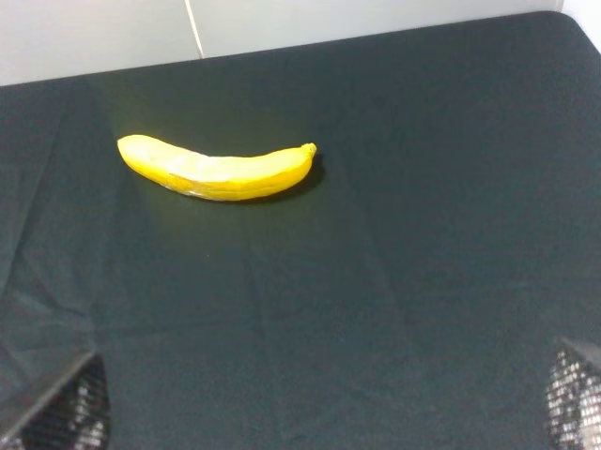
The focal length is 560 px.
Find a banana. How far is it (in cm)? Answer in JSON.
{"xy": [217, 171], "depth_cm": 49.2}
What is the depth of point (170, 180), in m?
0.51
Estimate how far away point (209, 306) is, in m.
0.44
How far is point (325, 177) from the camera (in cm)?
51.8
